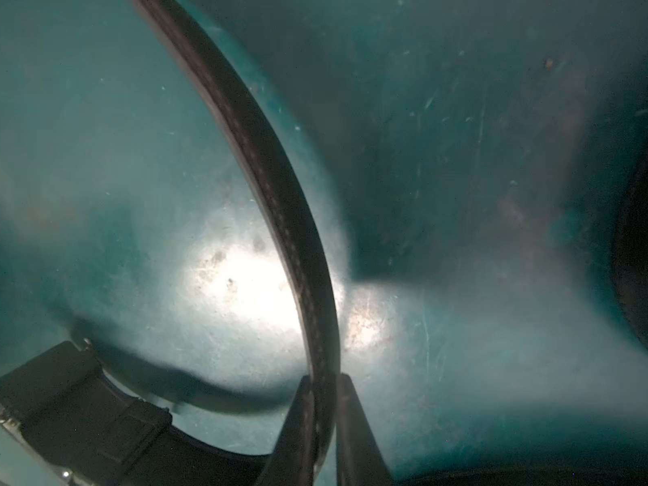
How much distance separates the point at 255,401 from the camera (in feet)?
0.533

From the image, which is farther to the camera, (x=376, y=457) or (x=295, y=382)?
(x=295, y=382)

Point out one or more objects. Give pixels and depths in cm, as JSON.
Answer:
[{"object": "buckle", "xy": [71, 400], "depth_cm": 15.2}]

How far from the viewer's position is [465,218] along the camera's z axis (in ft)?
0.388

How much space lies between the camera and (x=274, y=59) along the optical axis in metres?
0.112

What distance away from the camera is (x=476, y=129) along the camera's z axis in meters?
0.109

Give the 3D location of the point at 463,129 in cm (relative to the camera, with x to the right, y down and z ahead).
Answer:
(5.5, -4.2, 11.0)

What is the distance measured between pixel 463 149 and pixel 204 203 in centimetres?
11.9

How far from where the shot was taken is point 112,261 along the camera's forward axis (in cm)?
15.1

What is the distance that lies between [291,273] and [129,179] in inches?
4.50

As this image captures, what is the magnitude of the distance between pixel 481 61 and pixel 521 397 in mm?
141

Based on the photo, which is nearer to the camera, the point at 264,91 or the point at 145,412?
the point at 264,91

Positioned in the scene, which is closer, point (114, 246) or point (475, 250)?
point (475, 250)

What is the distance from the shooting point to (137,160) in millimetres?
132

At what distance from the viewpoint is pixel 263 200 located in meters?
0.076

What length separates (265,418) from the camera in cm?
16.5

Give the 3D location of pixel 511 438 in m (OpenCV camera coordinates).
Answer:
(0.094, 0.092, 0.143)
